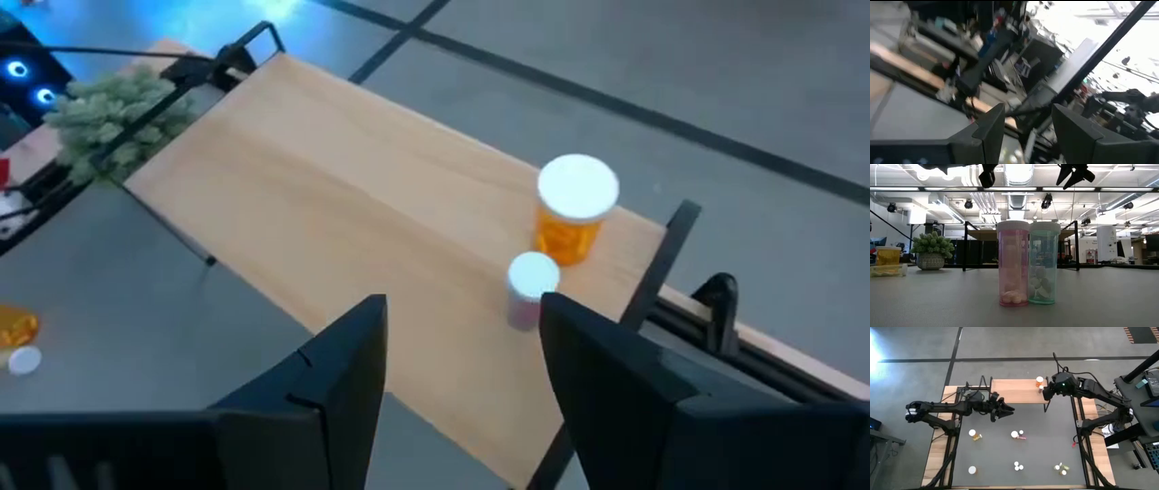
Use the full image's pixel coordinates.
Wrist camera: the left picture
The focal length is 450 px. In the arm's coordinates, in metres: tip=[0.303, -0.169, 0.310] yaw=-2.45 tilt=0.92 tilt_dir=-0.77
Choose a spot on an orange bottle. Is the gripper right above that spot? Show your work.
Orange bottle: pixel (574, 215)
Where the gripper would land: (493, 429)
Offset right in the image ~ 0.053 m
Offset up in the image ~ 0.098 m
Image right, in the arm's axes = (cos(yaw), sin(yaw)) = (cos(-2.45), sin(-2.45)) = (-0.770, -0.638)
Image up, in the arm's axes = (-sin(yaw), cos(yaw)) = (0.638, -0.770)
Move = offset right * image right + offset up * image up = 0.053 * (-0.770, -0.638) + 0.098 * (0.638, -0.770) = (0.022, -0.109) m
Target = tip + move = (0.303, -0.169) + (0.022, -0.109) = (0.325, -0.278) m
Distance to move = sqrt(0.022**2 + (-0.109)**2) = 0.111 m
Lined up (within 0.02 m)? 0.111 >= 0.02, so no
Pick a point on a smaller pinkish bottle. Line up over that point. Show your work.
Smaller pinkish bottle: pixel (530, 289)
Where the gripper would land: (493, 429)
Offset right in the image ~ 0.024 m
Offset up in the image ~ 0.058 m
Image right, in the arm's axes = (cos(yaw), sin(yaw)) = (cos(-2.45), sin(-2.45)) = (-0.770, -0.638)
Image up, in the arm's axes = (-sin(yaw), cos(yaw)) = (0.638, -0.770)
Move = offset right * image right + offset up * image up = 0.024 * (-0.770, -0.638) + 0.058 * (0.638, -0.770) = (0.019, -0.060) m
Target = tip + move = (0.303, -0.169) + (0.019, -0.060) = (0.322, -0.229) m
Distance to move = sqrt(0.019**2 + (-0.060)**2) = 0.063 m
Lined up to begin with (within 0.02 m)? 0.063 >= 0.02, so no
